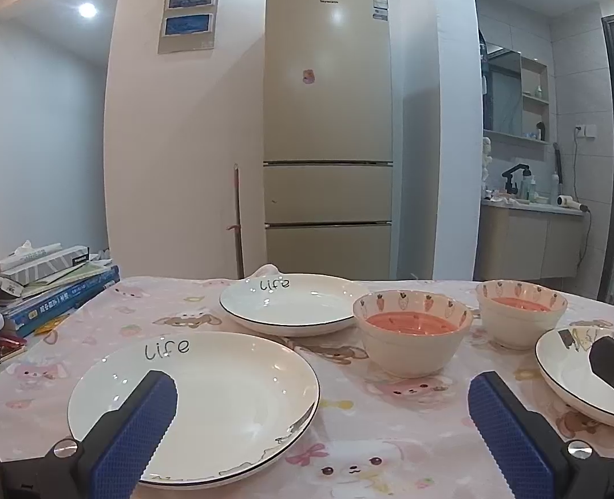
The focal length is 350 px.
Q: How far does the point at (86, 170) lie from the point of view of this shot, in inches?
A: Around 129.0 inches.
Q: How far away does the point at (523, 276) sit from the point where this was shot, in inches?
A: Around 64.9 inches.
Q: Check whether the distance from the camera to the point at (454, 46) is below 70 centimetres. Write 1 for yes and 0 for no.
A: 0
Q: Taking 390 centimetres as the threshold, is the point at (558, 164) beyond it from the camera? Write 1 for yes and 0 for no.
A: 0
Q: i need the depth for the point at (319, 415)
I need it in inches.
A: Around 9.8 inches.
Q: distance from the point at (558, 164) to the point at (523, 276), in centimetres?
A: Around 99.4 centimetres.
